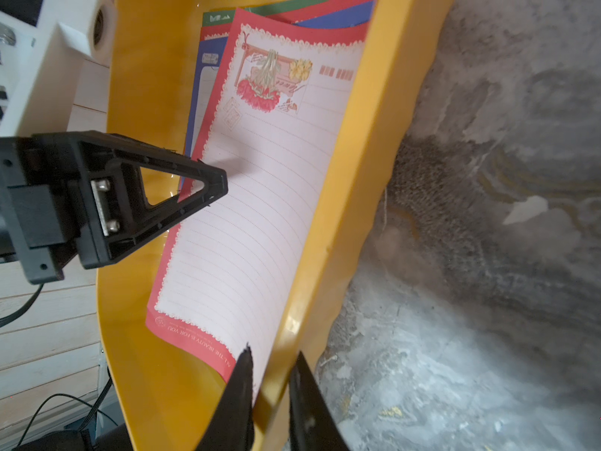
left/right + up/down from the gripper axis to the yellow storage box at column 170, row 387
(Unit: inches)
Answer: Move 3.6in left and 5.2in down.
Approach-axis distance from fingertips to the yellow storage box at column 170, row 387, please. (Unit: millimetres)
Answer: I'd say 74mm.
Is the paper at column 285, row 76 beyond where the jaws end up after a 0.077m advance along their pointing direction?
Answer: Yes
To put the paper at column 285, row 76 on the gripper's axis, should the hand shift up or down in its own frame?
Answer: Shift up.
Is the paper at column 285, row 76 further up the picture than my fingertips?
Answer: Yes.
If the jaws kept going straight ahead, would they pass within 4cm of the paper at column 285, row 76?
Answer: No
